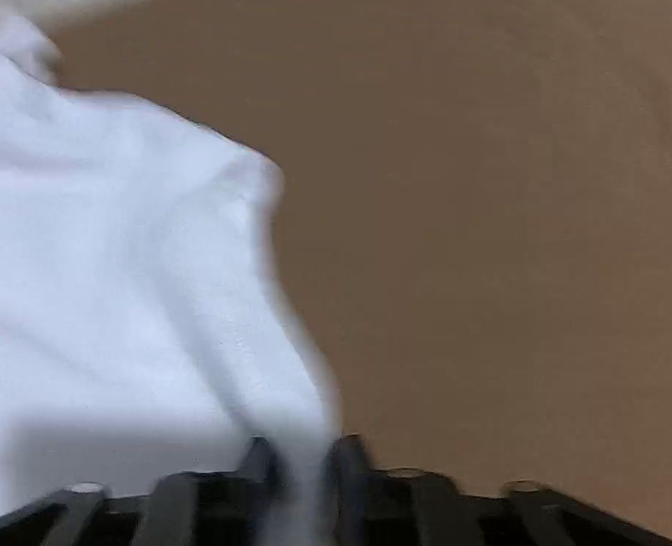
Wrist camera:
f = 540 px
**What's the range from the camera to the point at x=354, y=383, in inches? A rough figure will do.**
7 inches.

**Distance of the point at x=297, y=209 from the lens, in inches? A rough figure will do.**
9 inches.

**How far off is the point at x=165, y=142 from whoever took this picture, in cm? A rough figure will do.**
25 centimeters.

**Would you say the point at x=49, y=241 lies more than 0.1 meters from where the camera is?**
Yes.

